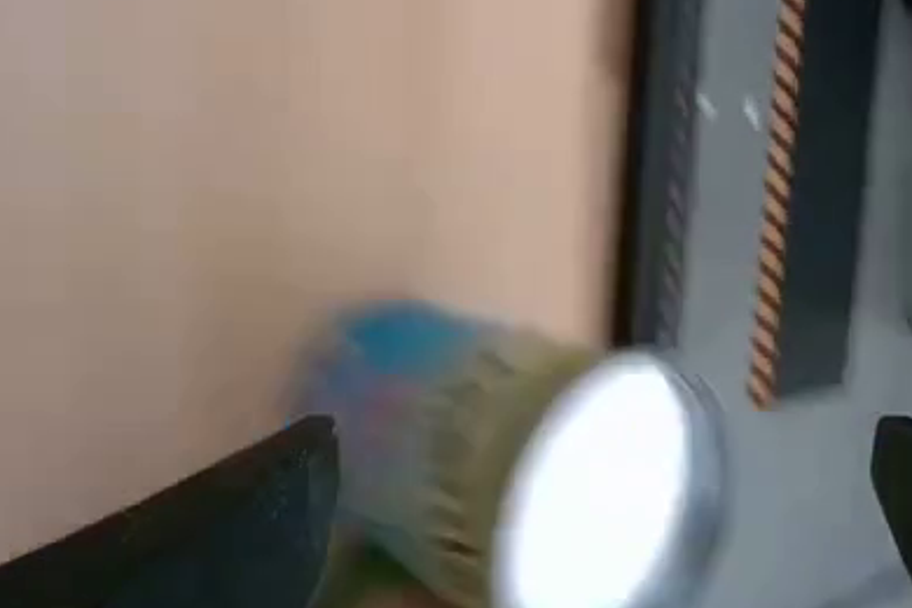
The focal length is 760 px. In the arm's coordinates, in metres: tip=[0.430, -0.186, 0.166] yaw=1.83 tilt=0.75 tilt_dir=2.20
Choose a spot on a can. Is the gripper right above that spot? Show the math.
Can: pixel (534, 452)
Going straight down, the gripper lands at: (289, 346)
Gap right in the picture ≈ 0.005 m
Gap up in the picture ≈ -0.009 m
Picture right, in the arm's axes = (cos(yaw), sin(yaw)) = (cos(1.83), sin(1.83)) = (-0.256, 0.967)
Picture up, in the arm's axes = (-sin(yaw), cos(yaw)) = (-0.967, -0.256)
Move = gap right × picture right + gap up × picture up = 0.005 × (-0.256, 0.967) + (-0.009) × (-0.967, -0.256) = (0.007, 0.007) m
New position = tip + move = (0.430, -0.186) + (0.007, 0.007) = (0.437, -0.179) m
Distance to move = √(0.007² + 0.007²) = 0.010 m
Lined up (within 0.02 m)? 0.010 < 0.02, so yes
